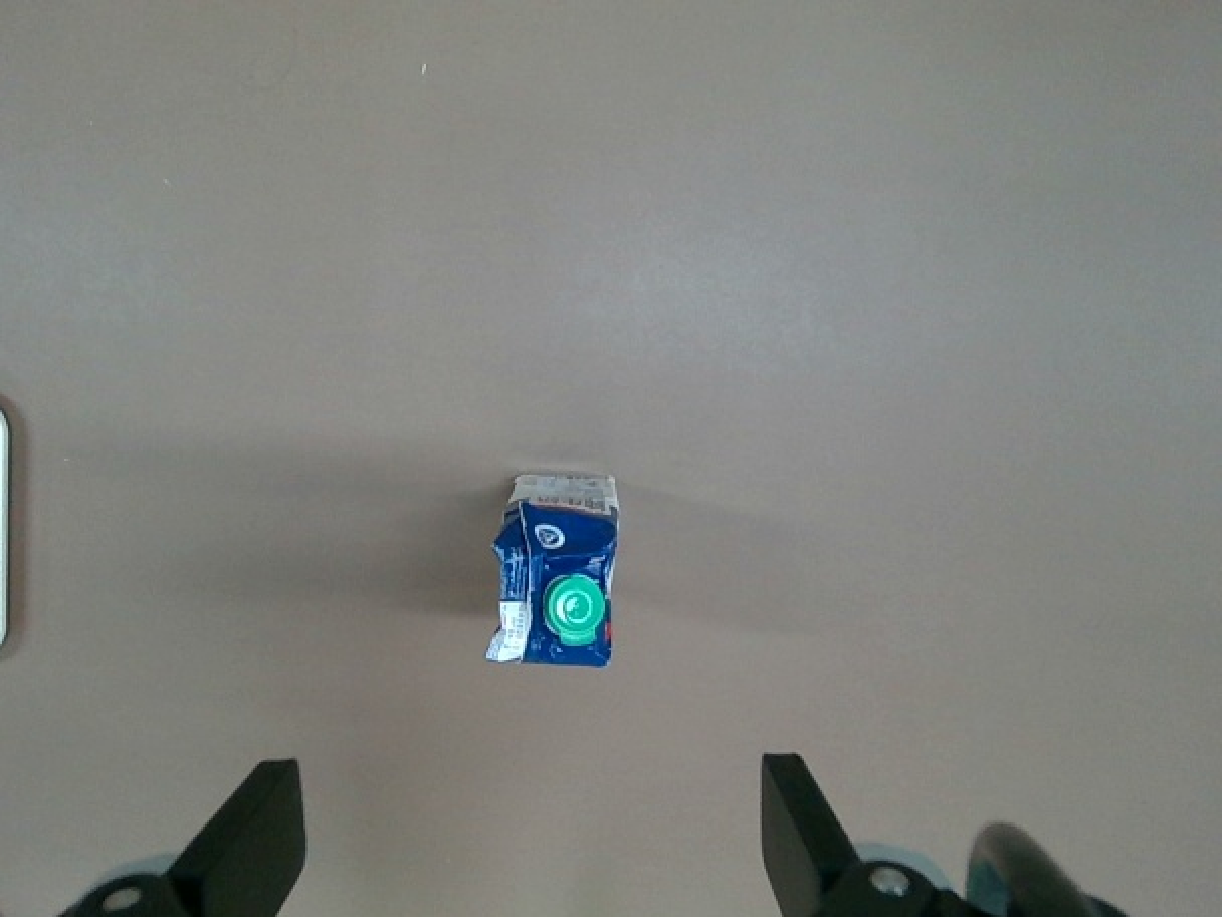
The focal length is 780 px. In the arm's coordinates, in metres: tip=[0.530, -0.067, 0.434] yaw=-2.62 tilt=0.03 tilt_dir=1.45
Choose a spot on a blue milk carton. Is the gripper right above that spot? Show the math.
Blue milk carton: at (559, 537)
Going straight down, the gripper lands at: (569, 525)
Offset right in the picture: about -0.005 m
Offset up in the picture: about -0.004 m
Picture right, in the arm's axes = (cos(yaw), sin(yaw)) = (cos(-2.62), sin(-2.62)) = (-0.867, -0.498)
Picture up, in the arm's axes = (-sin(yaw), cos(yaw)) = (0.498, -0.867)
Move = offset right * picture right + offset up * picture up = -0.005 * (-0.867, -0.498) + (-0.004) * (0.498, -0.867) = (0.002, 0.006) m
Target = tip + move = (0.530, -0.067) + (0.002, 0.006) = (0.532, -0.061) m
Distance to move = sqrt(0.002^2 + 0.006^2) = 0.006 m
Lined up (within 0.02 m)? 0.006 < 0.02, so yes
